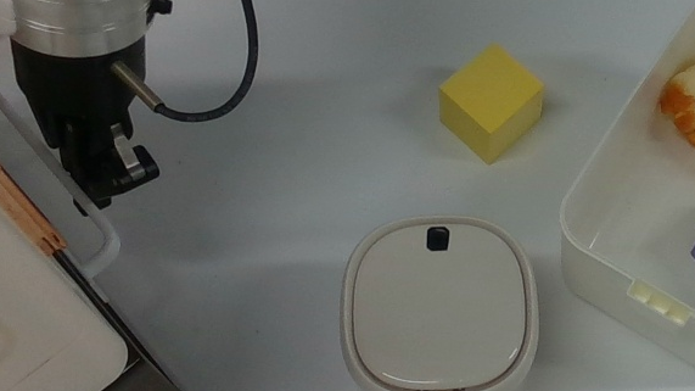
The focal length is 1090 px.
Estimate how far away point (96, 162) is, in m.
0.71
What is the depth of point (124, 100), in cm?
65.6
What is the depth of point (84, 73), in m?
0.62
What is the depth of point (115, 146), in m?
0.67
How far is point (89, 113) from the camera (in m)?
0.65
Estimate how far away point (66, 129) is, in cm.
67.5
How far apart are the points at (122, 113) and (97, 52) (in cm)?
6.6
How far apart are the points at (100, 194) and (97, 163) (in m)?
0.02
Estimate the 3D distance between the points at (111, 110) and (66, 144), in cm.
7.9
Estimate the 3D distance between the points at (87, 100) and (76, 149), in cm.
6.2
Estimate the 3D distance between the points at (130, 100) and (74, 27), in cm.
8.4
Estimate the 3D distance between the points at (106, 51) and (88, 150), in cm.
10.6
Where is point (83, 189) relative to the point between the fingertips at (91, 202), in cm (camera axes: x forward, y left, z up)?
-3.0, -0.5, 1.0
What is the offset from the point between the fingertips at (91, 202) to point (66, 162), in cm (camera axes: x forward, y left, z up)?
-3.7, 0.3, 2.8
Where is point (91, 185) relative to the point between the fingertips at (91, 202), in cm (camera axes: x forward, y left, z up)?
-5.4, -2.0, 1.3
